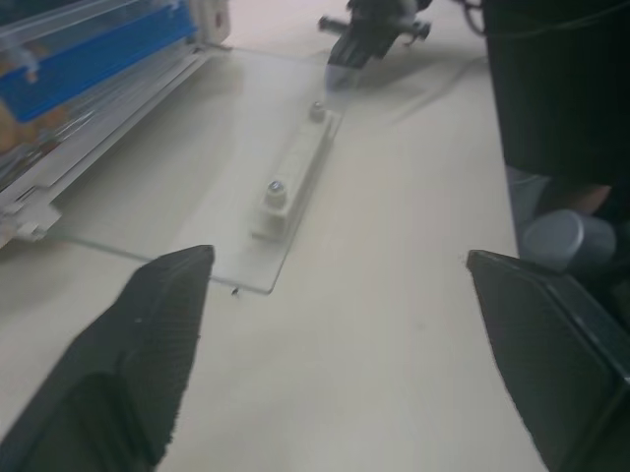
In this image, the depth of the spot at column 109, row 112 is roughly 26 cm.
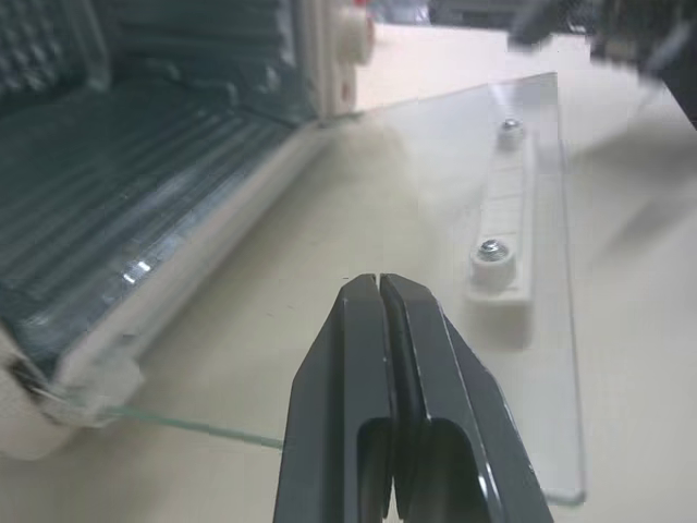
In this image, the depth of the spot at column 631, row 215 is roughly 26 cm.
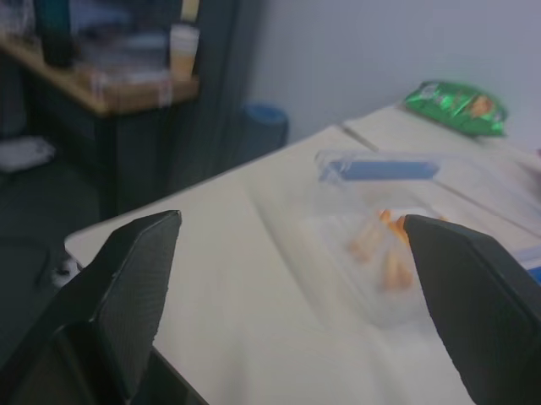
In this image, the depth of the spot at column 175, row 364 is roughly 20 cm.
